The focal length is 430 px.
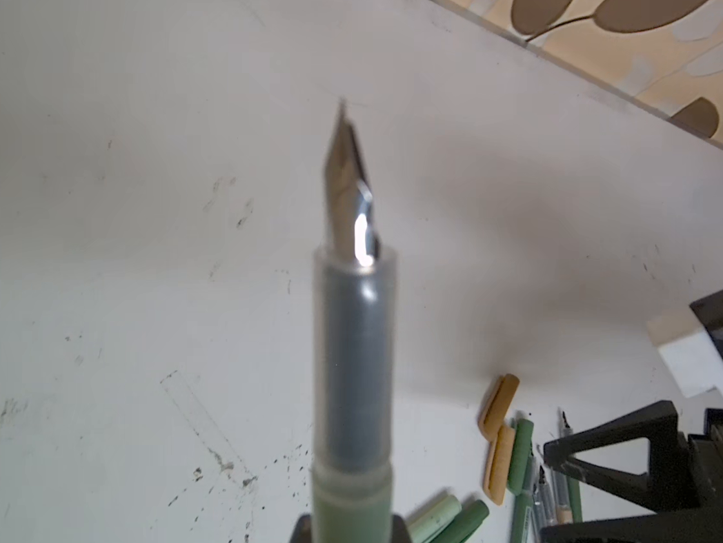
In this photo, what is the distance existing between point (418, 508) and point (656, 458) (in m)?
0.161

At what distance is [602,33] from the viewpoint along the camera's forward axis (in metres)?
0.540

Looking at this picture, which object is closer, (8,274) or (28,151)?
(8,274)

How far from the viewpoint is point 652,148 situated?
0.586 meters

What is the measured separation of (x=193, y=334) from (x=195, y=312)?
0.046 feet

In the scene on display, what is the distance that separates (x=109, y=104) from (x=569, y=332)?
438 mm

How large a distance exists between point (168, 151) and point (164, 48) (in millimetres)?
79

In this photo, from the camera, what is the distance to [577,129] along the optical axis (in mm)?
524

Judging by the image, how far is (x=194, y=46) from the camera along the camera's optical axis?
1.106 ft

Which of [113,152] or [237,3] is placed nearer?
[113,152]

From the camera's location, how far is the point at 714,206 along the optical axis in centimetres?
61.9

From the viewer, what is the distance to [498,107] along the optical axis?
0.472m

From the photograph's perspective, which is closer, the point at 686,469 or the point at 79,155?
the point at 686,469

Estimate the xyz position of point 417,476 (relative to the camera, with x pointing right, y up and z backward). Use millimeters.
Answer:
(43, -148, -327)

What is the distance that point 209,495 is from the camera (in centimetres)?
26.3

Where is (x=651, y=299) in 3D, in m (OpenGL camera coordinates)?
(0.334, -0.032, -0.507)

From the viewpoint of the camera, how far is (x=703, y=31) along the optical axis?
21.00 inches
